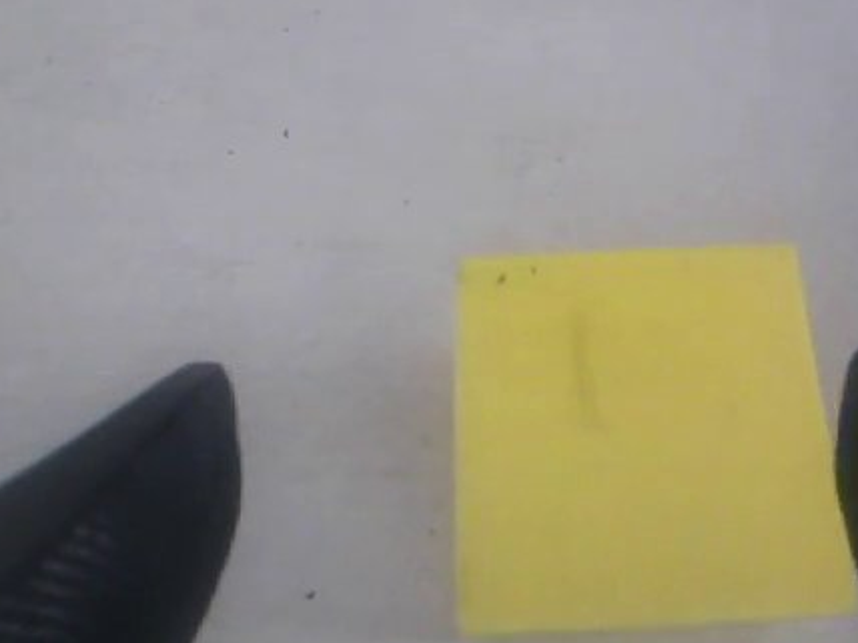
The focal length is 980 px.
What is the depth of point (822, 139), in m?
0.253
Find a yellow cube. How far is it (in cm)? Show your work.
Pixel: (646, 483)
Endpoints: (641, 251), (657, 625)
Size in pixels = sqrt((657 - 641)**2 + (625 - 251)**2) = 374 px
True size ~ 5.8 cm
Distance from the camera = focal length * true size / size in pixels = 980 * 5.8 / 374 = 15.2 cm
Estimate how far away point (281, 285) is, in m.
0.230
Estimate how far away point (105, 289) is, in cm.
22.9
